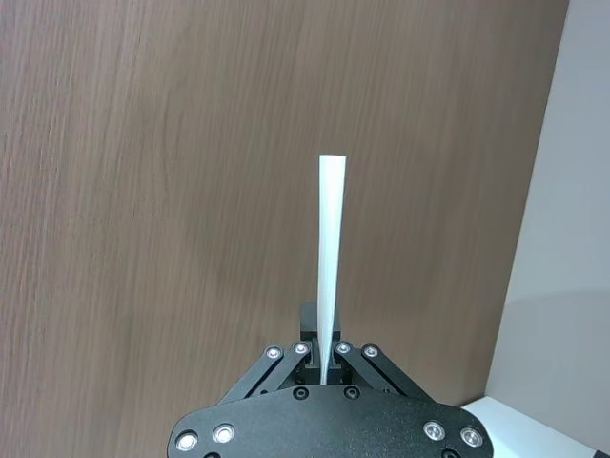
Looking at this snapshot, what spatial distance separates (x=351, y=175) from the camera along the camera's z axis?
1.266ft

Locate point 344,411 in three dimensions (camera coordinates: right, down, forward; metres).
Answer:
(0.012, 0.056, 0.115)

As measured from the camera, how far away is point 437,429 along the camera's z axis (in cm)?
10.8

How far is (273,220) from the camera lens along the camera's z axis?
338 mm

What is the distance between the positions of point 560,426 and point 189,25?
0.75m

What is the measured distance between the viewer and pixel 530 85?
0.58m

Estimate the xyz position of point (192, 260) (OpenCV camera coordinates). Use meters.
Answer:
(-0.089, 0.023, 0.297)

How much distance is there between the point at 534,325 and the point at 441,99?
425 millimetres

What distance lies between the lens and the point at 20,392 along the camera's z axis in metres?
0.24

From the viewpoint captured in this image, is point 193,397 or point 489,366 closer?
point 193,397

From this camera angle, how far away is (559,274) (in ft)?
1.95

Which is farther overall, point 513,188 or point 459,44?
point 513,188

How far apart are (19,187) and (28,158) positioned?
1.8 centimetres

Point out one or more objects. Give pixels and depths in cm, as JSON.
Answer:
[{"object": "straw", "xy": [331, 257], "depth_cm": 15.1}, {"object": "wooden wall", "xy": [152, 190], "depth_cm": 26.9}]

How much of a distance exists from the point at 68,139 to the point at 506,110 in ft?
1.84

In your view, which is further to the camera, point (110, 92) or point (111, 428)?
point (111, 428)

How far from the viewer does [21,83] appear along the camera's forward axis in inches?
8.40

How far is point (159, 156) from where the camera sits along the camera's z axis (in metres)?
0.27
